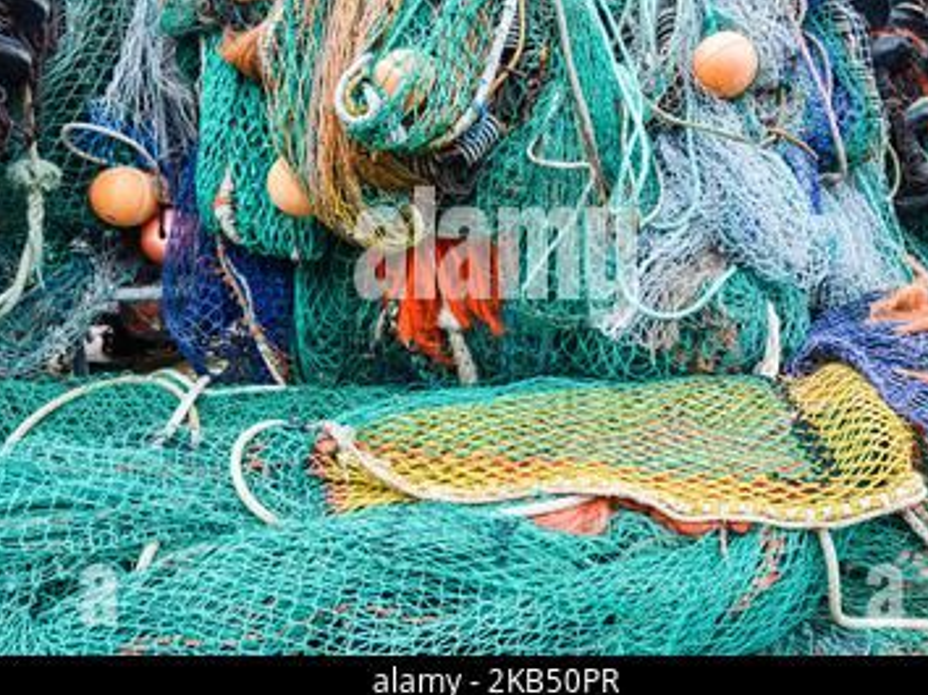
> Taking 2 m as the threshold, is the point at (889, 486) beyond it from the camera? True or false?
True.
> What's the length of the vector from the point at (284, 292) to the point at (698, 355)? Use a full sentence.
The vector from the point at (284, 292) to the point at (698, 355) has a length of 1.46 m.
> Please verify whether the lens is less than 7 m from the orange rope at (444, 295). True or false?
True.
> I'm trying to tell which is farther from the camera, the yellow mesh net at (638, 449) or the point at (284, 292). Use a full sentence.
Comparing how far the yellow mesh net at (638, 449) and the point at (284, 292) are from the camera, the farther is the point at (284, 292).
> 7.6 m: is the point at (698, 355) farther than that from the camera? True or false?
False.
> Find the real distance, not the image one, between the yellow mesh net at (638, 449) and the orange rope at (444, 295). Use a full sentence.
The segment joining the yellow mesh net at (638, 449) and the orange rope at (444, 295) has a length of 0.83 m.
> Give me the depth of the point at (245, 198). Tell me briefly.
The point at (245, 198) is at a depth of 3.72 m.
